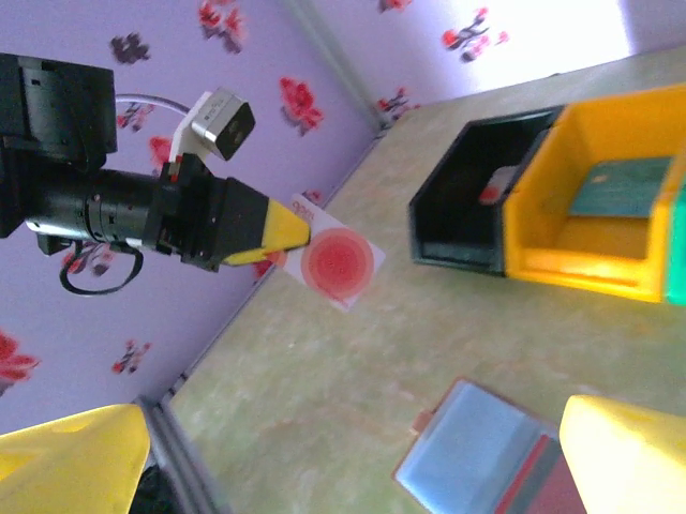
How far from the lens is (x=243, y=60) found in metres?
0.77

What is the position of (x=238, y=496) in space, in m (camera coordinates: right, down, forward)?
(-0.113, 0.252, 0.436)

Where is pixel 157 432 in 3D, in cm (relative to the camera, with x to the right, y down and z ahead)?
(-28.2, 26.0, 61.8)

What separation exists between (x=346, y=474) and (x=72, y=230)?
0.990 ft

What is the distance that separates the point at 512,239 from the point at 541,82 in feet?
1.23

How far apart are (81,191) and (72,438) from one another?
0.26m

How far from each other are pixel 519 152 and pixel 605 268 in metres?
0.22

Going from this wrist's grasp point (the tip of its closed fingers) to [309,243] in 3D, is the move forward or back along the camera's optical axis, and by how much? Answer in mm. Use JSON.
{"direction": "forward", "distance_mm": 218}

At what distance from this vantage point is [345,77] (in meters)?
0.87

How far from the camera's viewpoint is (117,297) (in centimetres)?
69.4

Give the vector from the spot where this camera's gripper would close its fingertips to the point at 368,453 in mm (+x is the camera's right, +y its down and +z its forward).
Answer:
(18, 141, 284)

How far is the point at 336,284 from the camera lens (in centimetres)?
30.6

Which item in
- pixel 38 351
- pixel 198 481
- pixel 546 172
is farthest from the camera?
pixel 38 351

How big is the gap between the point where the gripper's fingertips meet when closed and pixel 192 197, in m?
0.23

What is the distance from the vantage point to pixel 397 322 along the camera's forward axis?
0.47 metres

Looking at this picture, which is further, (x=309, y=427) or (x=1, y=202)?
(x=309, y=427)

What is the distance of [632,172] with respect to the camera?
38.7cm

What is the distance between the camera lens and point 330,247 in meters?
0.31

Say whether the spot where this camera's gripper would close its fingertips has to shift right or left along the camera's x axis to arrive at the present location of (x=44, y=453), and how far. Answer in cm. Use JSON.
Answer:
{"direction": "left", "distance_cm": 5.2}

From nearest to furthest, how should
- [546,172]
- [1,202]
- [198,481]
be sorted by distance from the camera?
[1,202] → [546,172] → [198,481]

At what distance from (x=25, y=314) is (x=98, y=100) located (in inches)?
19.99

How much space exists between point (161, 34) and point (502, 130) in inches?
22.64

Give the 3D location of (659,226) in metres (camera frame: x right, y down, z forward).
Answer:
(0.207, -0.021, 0.273)

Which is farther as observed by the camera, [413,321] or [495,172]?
[495,172]

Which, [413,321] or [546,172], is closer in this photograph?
[546,172]

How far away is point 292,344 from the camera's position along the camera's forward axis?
0.56 m

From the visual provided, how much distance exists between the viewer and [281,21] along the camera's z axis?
795 millimetres
